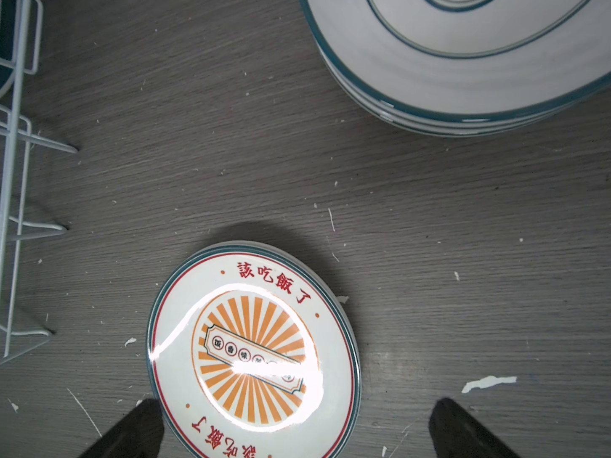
How far ahead of the fingertips, along the gripper's axis, is the white plate @ 251,345?
1. 0.05 meters
2. 0.02 meters
3. 0.10 meters
4. 0.03 meters
3.
how far is the white plate @ 251,345 off the gripper centerline, left or right?
1. right by 0.04 meters
2. left by 0.04 meters
2.
